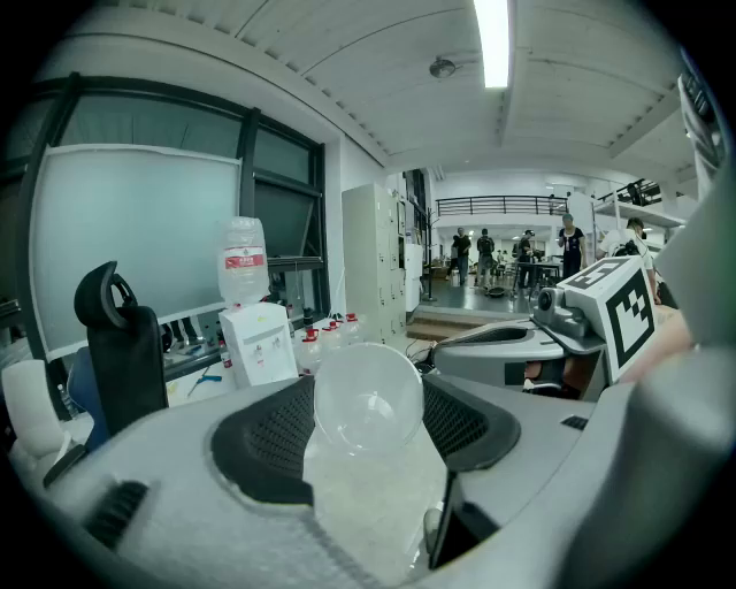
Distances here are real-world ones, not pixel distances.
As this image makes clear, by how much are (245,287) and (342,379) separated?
0.864 meters

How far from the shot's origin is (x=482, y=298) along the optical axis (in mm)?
3080

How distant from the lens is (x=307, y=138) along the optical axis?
5.148 feet

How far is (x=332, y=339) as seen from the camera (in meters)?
1.478

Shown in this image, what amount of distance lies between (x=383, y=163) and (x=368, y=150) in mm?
508

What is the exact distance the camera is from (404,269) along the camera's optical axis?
7.510ft

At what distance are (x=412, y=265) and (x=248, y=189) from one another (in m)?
2.103

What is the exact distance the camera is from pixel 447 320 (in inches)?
92.25

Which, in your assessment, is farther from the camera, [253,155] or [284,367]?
[253,155]

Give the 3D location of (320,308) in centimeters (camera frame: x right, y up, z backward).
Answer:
(-60.6, -21.5, -213.9)

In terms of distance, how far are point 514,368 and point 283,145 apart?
93.73 inches

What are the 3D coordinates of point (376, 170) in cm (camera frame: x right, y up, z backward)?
(13.2, 190.1, -238.8)

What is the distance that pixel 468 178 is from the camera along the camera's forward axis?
19.965 ft

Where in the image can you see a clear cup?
(368, 404)

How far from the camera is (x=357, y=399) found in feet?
0.332

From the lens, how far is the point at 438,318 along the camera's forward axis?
2438mm

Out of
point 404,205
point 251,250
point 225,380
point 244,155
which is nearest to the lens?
point 251,250

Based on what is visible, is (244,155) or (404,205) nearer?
(244,155)
